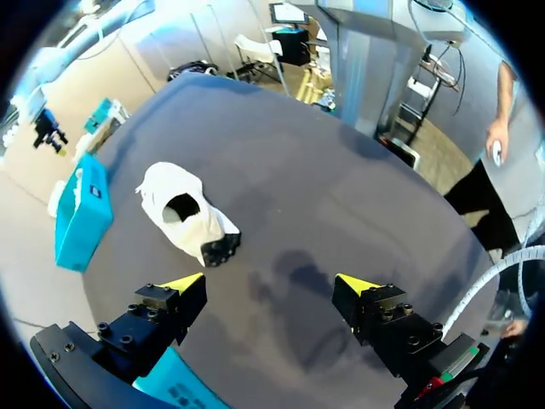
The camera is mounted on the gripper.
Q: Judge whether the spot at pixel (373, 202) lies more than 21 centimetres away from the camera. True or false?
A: true
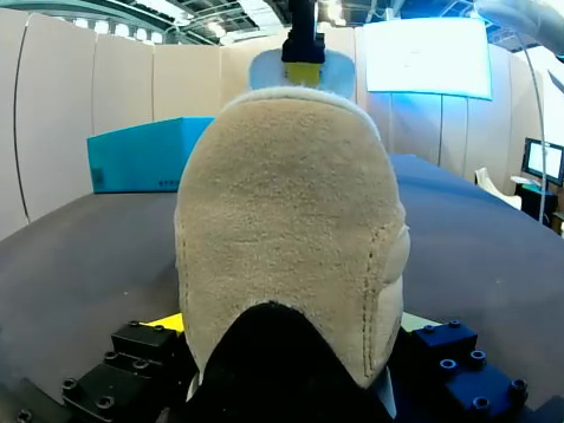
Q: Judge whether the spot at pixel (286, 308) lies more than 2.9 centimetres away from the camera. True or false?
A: true
